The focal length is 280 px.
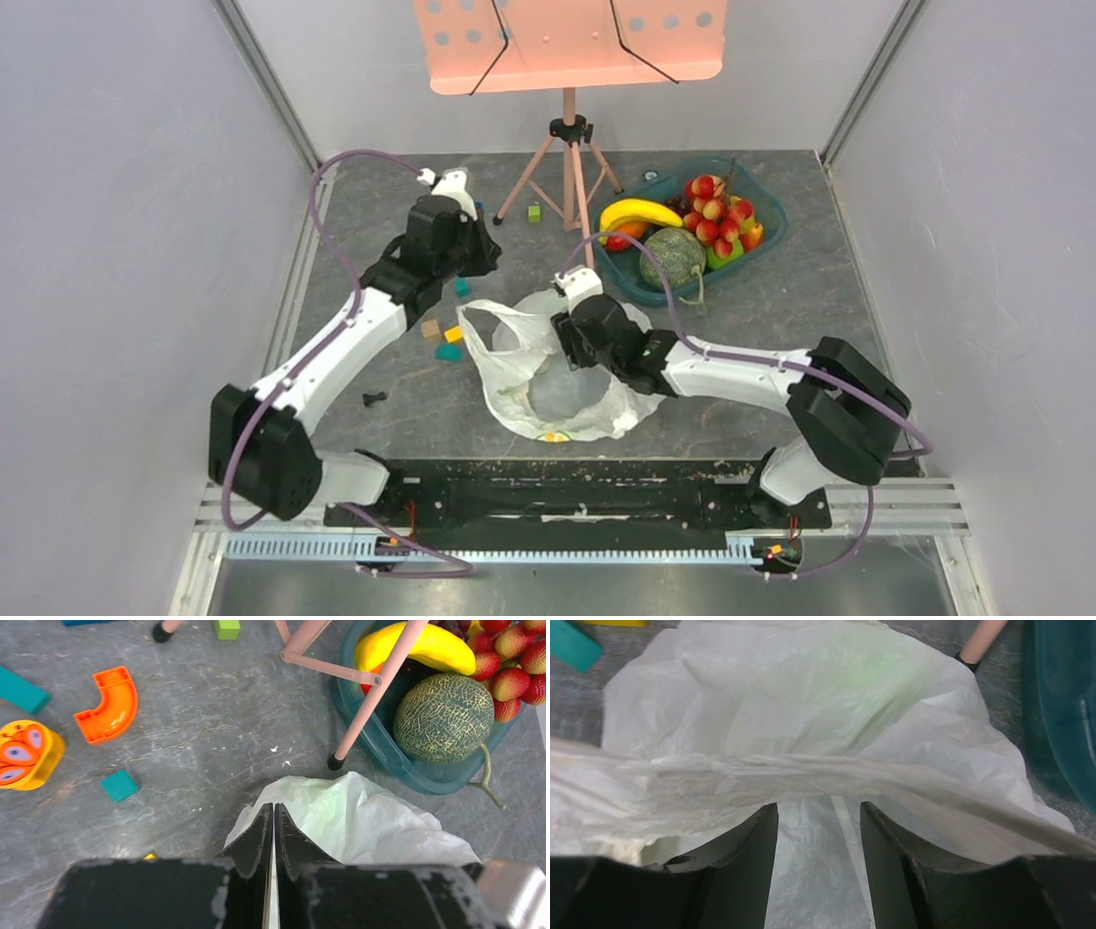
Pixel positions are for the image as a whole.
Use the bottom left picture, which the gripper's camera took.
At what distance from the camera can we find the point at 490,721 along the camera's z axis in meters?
0.34

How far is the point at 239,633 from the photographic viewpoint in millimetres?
360

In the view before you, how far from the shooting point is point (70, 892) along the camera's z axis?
3.2 centimetres

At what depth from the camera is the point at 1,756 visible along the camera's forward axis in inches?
9.31

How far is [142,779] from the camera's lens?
0.30 m

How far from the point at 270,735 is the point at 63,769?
22.7 cm

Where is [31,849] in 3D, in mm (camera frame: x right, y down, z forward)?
(-234, 70, 263)

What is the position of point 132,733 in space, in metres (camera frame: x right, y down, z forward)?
(-0.160, -0.046, 0.303)

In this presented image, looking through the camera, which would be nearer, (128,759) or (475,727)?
(128,759)

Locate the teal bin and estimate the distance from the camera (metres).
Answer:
[386, 758], 0.332 metres

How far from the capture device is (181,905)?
0.103 feet

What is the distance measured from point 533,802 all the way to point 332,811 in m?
0.51

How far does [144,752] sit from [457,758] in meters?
0.38

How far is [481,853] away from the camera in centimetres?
47.7

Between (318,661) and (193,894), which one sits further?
(318,661)

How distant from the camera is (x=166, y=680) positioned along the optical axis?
322mm

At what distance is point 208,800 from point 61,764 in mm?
150
